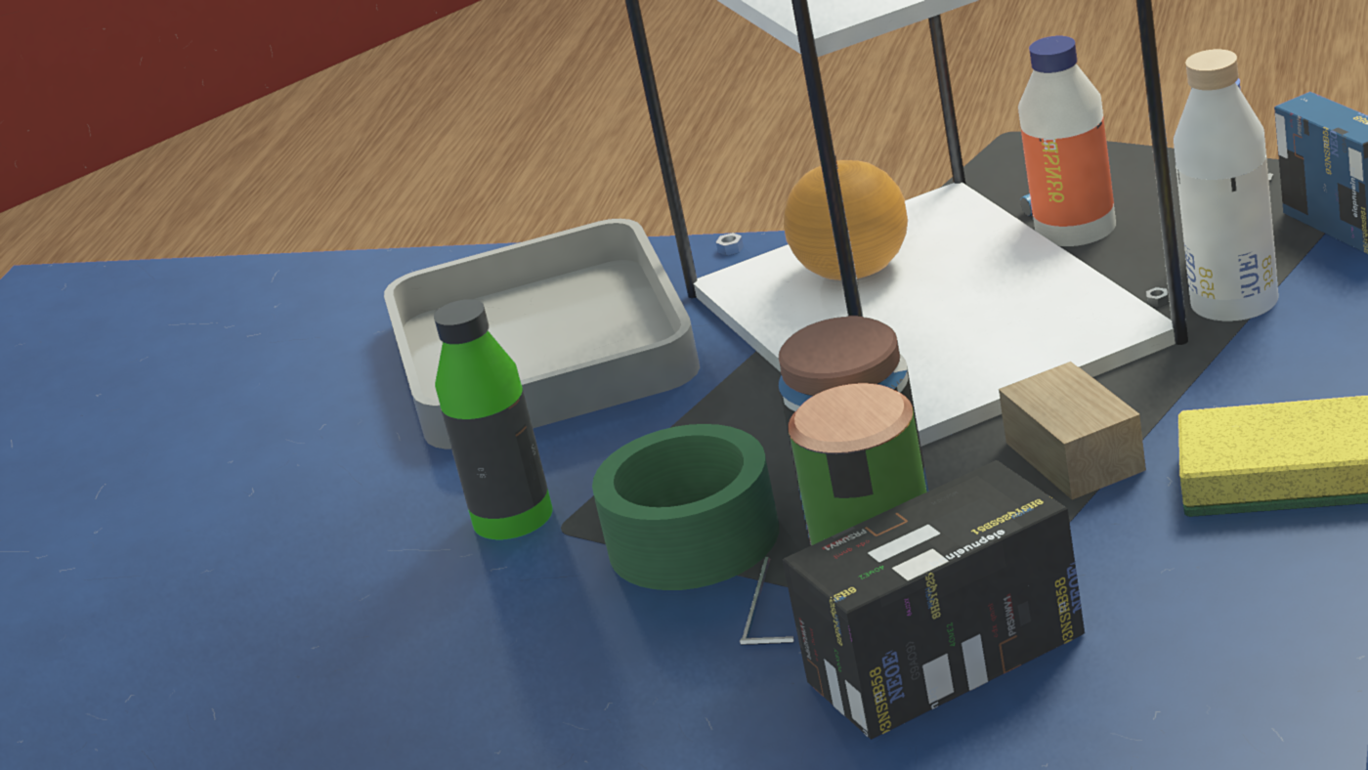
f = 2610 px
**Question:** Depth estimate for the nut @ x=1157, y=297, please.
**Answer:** About 1.64 metres

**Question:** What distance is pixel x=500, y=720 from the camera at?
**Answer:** About 1.40 metres

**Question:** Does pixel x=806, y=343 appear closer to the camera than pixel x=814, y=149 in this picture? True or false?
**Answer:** True

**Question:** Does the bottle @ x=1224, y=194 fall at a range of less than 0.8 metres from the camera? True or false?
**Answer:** False

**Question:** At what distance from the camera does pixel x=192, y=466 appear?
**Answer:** About 1.71 metres

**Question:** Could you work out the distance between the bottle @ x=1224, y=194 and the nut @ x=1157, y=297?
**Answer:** About 0.10 metres

